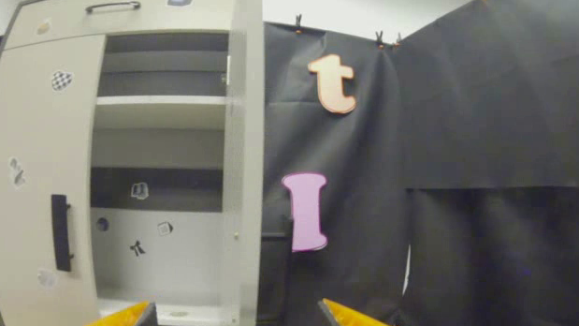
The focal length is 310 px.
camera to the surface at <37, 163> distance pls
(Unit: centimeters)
I'd say 38.1 cm.

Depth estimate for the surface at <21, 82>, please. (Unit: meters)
Maybe 0.380 m.

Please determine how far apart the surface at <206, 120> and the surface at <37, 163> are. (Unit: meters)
Close to 0.354 m.

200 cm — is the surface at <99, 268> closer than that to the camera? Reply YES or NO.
YES.

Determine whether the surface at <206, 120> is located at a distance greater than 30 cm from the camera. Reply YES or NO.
YES.

